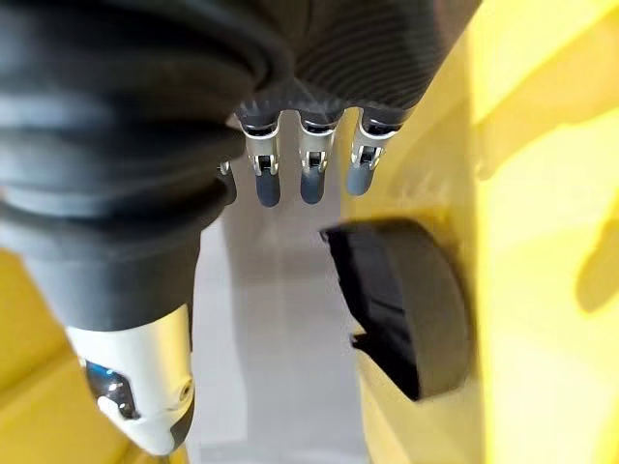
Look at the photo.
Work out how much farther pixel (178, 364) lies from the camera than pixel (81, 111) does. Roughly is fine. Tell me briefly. I'd say 54 mm.
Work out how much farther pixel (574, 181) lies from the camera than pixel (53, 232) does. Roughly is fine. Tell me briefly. I'd say 126 mm.
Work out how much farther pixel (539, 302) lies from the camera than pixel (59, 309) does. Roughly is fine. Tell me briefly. I'd say 144 mm.
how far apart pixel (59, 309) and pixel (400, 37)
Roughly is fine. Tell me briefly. It comes to 108 mm.
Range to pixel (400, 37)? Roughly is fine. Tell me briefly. Its depth is about 76 mm.
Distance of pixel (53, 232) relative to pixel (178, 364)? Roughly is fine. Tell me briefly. Somewhere around 60 mm.
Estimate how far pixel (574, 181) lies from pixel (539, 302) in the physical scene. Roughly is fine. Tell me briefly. 88 mm or so.
